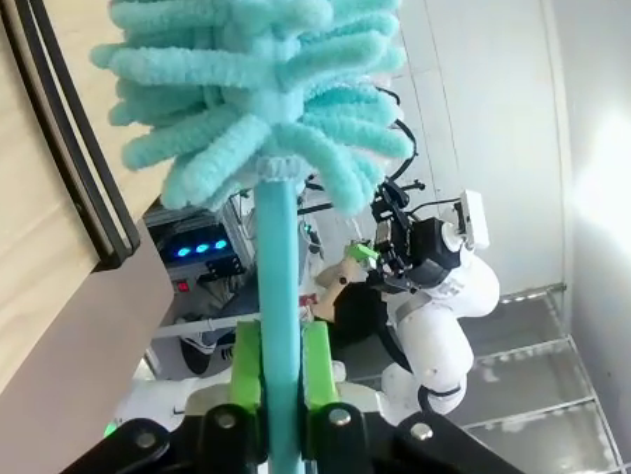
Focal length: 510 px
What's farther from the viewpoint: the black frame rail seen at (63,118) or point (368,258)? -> point (368,258)
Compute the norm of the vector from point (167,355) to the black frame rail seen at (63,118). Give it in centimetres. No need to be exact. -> 262 centimetres
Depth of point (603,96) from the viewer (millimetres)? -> 2598 millimetres
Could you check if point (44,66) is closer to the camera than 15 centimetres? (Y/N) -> N
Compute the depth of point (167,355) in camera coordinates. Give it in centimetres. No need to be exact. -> 267 centimetres
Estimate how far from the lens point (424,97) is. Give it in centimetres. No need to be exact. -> 337 centimetres
